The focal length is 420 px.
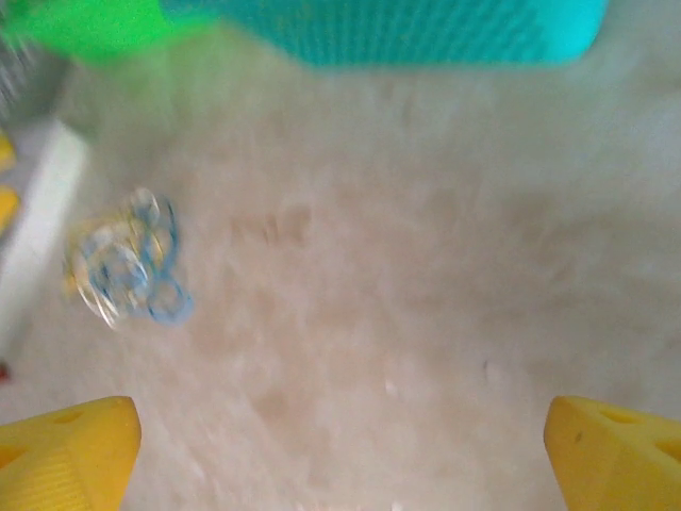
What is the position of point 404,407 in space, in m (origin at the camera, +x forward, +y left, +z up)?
(0.204, -0.031, -0.072)

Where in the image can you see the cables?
[122, 272]

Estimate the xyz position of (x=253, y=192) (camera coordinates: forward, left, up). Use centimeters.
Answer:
(31.1, 6.5, 5.0)

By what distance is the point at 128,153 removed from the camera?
0.438 meters

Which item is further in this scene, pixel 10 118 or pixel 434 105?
pixel 10 118

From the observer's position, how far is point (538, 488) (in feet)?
0.544

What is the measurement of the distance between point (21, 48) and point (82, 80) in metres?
0.137

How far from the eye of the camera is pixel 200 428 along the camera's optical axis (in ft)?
0.886

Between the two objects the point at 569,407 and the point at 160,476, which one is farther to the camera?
the point at 160,476

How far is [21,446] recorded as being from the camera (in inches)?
2.74

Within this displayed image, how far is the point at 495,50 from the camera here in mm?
213

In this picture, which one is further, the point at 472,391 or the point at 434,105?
the point at 434,105

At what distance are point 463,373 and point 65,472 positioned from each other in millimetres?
163

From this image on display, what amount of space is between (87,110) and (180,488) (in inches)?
19.18

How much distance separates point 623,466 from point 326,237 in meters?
0.206

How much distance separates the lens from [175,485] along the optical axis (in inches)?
10.51

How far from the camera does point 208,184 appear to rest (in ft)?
1.133

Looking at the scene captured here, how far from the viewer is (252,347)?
0.267 meters
